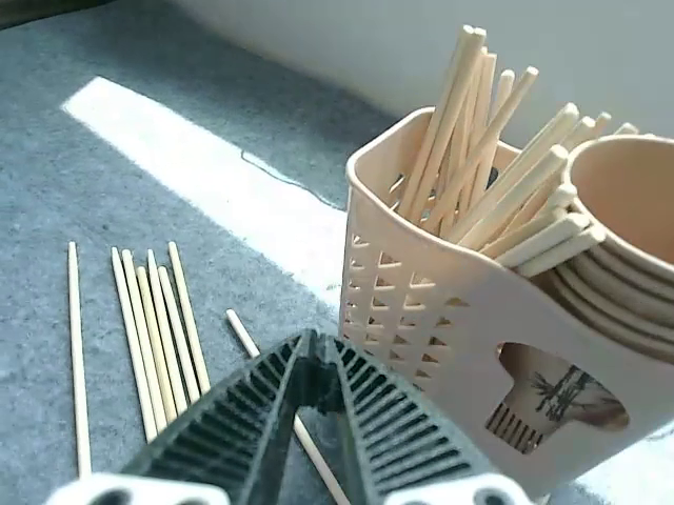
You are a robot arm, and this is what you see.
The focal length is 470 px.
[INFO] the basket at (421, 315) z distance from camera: 198 mm
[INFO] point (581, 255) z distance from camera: 137 mm
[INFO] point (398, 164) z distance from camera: 215 mm
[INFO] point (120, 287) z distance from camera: 316 mm
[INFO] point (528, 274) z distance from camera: 150 mm
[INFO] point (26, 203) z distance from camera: 367 mm
